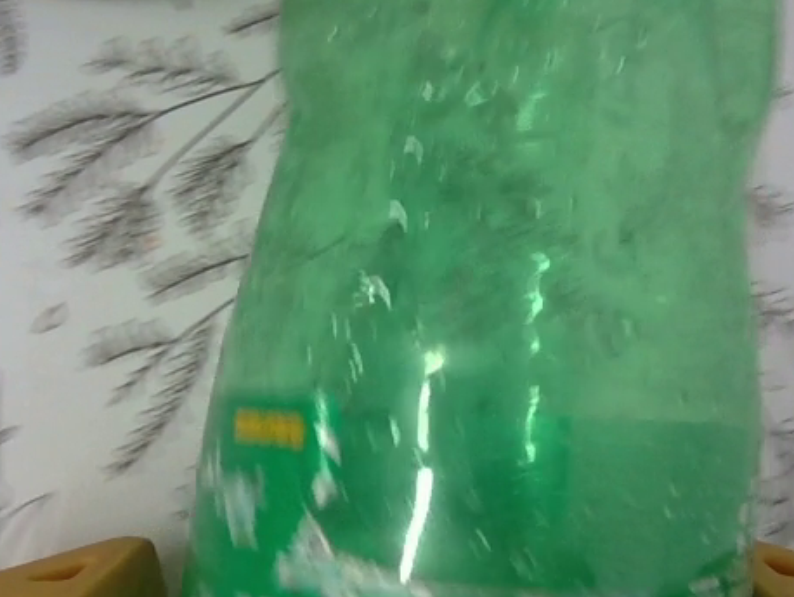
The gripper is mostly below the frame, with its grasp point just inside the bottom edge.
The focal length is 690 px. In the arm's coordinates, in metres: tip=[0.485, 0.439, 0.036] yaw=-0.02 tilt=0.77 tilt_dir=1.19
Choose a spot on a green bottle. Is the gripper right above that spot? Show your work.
Green bottle: at (505, 306)
Going straight down, the gripper lands at: (423, 570)
Gap right in the image ≈ -0.003 m
Gap up in the image ≈ 0.028 m
Image right, in the arm's axes = (cos(yaw), sin(yaw)) = (cos(-0.02), sin(-0.02)) = (1.000, -0.020)
Image up, in the arm's axes = (-sin(yaw), cos(yaw)) = (0.020, 1.000)
Move = gap right * image right + gap up * image up = -0.003 * (1.000, -0.020) + 0.028 * (0.020, 1.000) = (-0.002, 0.028) m
New position = tip + move = (0.485, 0.439) + (-0.002, 0.028) = (0.483, 0.467) m
Length of the move = sqrt((-0.002)^2 + 0.028^2) = 0.028 m
Lined up (within 0.02 m)? 0.028 >= 0.02, so no
